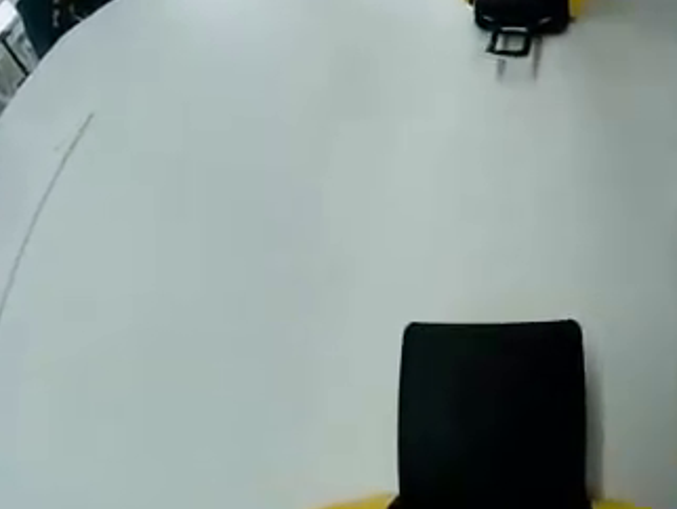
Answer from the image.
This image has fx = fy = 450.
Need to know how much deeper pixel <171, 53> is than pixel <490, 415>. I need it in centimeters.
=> About 27.4 centimetres further away.
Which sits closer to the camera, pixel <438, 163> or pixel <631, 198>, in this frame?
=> Pixel <631, 198> is the nearer one.
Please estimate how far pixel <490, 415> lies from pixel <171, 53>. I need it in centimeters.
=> roughly 40.8 centimetres
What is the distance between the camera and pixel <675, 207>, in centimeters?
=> Roughly 13.9 centimetres.
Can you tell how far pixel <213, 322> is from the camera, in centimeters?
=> Around 19.1 centimetres.
